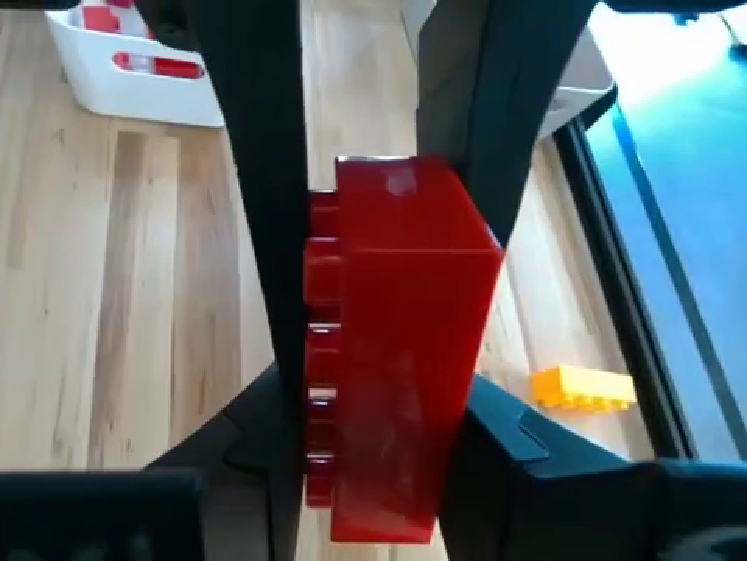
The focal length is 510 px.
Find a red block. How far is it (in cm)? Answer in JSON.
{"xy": [403, 254], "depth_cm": 6.2}
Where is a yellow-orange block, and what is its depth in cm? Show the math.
Pixel: (570, 387)
Endpoints: (532, 384), (634, 393)
Span in pixels = sqrt((634 - 532)^2 + (393 - 384)^2) = 102 px
True span ≈ 7.2 cm
Distance from the camera = focal length * true span / span in pixels = 510 * 7.2 / 102 = 36.0 cm
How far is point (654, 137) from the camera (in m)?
2.068
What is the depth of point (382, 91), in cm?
46.5
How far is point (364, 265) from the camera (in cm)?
6.3
